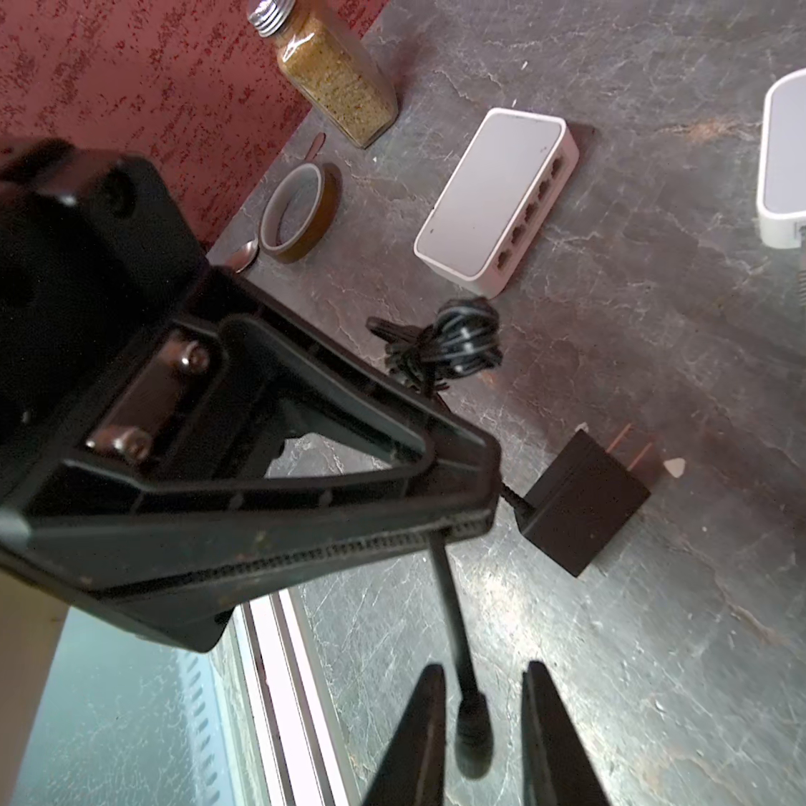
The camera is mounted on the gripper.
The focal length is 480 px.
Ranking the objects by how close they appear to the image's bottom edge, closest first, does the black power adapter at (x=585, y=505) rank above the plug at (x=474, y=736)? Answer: No.
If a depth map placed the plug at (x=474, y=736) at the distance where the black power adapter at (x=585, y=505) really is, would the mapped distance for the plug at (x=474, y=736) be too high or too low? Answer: Too high.
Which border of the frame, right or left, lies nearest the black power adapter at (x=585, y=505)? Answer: Right.
